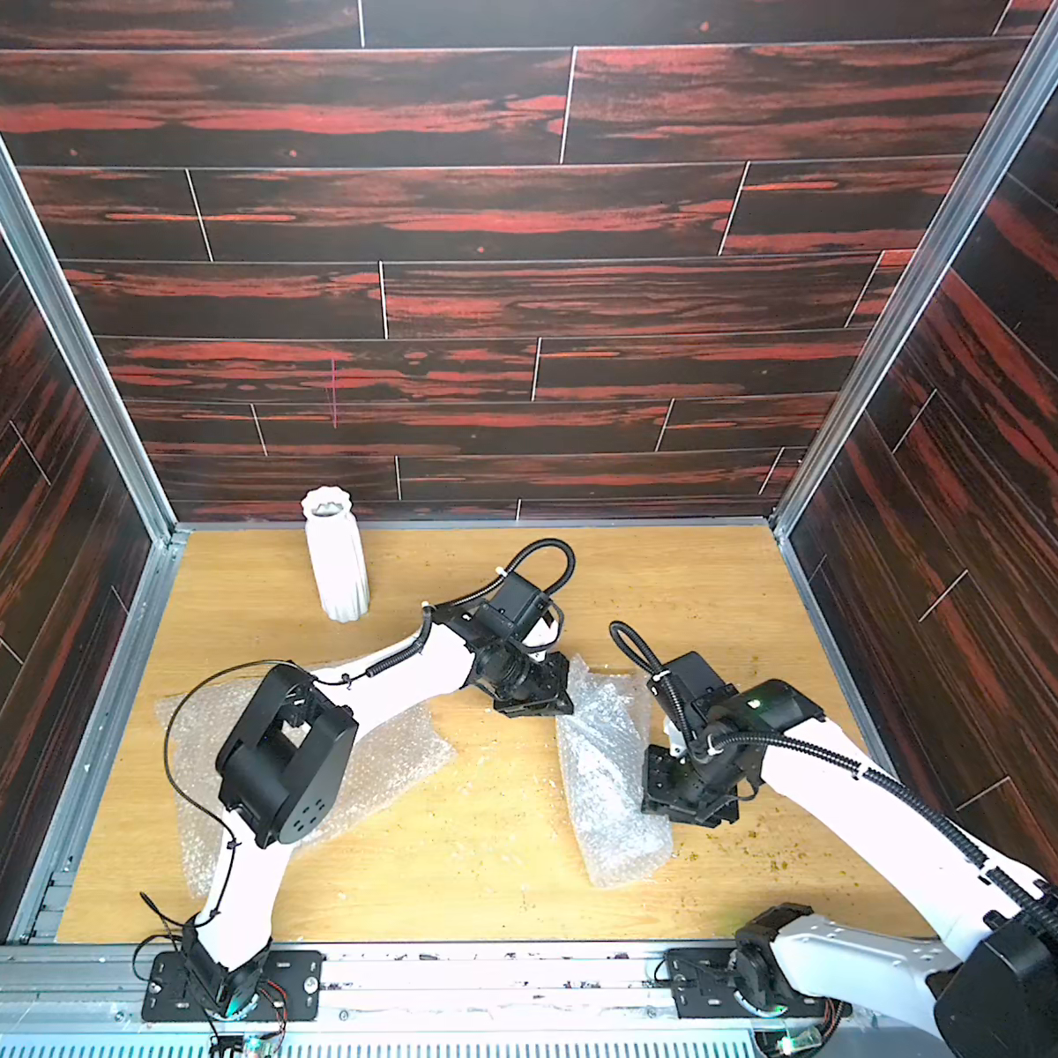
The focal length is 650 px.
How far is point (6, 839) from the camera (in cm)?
82.5
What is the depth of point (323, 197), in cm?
80.7
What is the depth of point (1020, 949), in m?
0.389
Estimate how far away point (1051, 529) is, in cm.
70.5
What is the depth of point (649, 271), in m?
0.876
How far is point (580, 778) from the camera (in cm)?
81.4
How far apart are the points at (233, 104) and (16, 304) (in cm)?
38.5
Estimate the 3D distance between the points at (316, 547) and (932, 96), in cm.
93.5
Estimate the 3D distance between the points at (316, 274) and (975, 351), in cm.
85.1
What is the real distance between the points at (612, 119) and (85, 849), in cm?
111.6
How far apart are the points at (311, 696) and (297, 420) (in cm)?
64.1
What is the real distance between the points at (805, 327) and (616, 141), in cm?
41.5
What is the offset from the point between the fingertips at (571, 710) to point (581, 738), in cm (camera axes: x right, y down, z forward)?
0.3, 2.7, -4.7
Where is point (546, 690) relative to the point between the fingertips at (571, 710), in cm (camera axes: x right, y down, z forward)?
-4.8, -4.0, -8.4
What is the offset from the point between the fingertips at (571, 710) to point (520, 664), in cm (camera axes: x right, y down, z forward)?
-8.1, -7.4, -9.9
